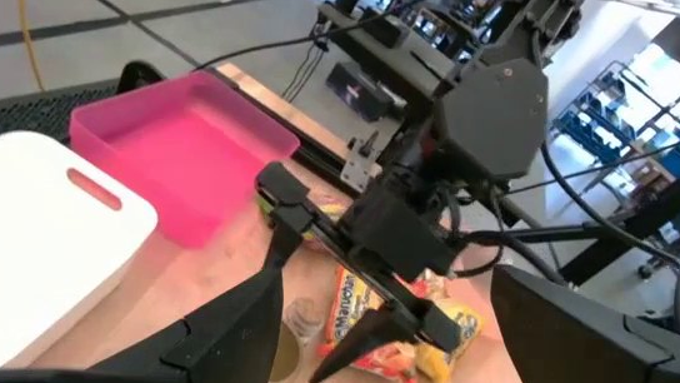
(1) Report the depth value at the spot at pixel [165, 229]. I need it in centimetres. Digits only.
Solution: 44.2
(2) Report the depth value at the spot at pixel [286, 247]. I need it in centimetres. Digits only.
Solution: 27.3
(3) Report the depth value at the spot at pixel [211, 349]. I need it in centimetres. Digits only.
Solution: 6.4
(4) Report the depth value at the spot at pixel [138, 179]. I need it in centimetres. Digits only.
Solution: 41.9
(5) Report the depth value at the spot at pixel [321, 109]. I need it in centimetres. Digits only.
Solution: 310.5
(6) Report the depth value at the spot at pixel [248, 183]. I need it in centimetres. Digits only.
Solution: 59.1
